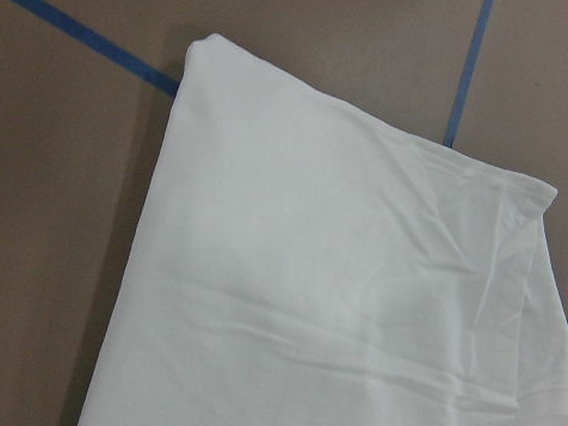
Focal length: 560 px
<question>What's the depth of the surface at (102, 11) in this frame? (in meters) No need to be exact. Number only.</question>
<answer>0.33</answer>
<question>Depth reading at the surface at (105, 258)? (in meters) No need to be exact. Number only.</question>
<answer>0.31</answer>
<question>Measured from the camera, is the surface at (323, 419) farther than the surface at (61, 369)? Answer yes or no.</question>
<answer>Yes.</answer>
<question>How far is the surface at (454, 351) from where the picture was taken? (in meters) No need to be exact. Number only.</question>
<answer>0.40</answer>
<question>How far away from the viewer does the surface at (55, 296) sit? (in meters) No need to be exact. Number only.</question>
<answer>0.29</answer>
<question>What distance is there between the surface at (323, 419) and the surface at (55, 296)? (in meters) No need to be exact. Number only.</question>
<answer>0.17</answer>
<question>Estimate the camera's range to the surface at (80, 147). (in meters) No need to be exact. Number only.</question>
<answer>0.31</answer>
